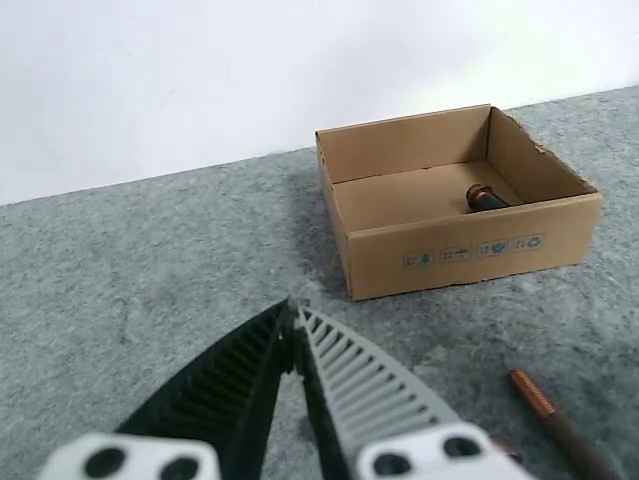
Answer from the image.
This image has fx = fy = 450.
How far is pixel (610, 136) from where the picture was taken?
40.7 centimeters
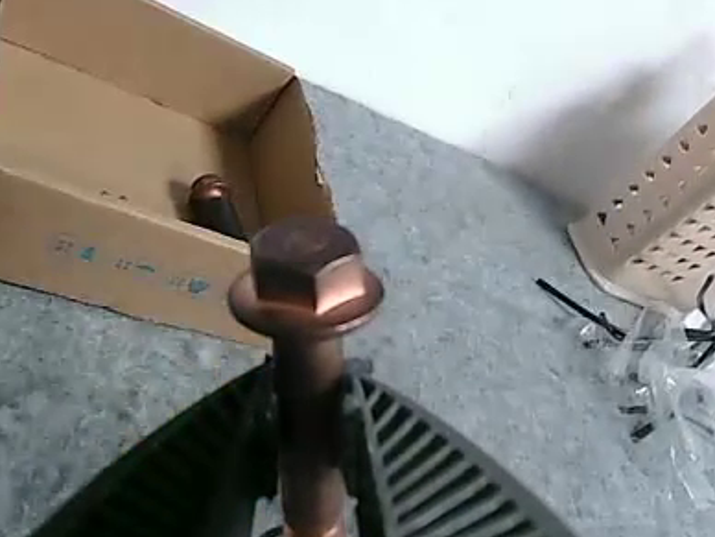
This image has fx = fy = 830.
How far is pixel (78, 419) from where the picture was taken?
27.7 centimeters
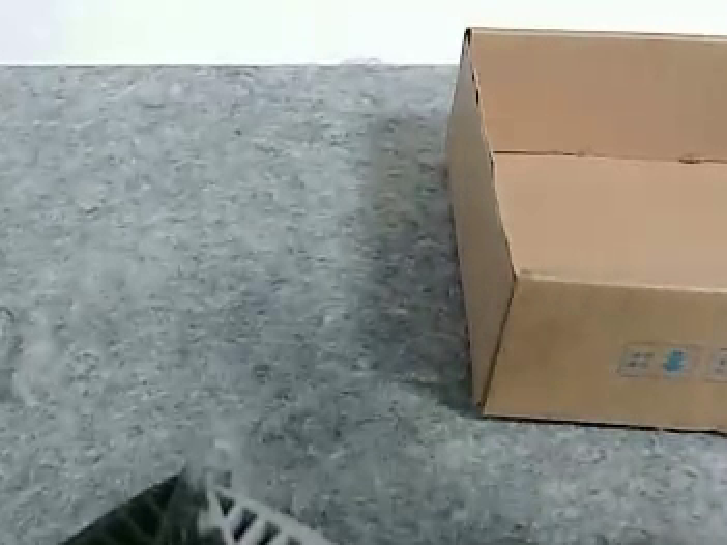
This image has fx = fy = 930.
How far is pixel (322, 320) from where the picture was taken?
30.1 centimeters
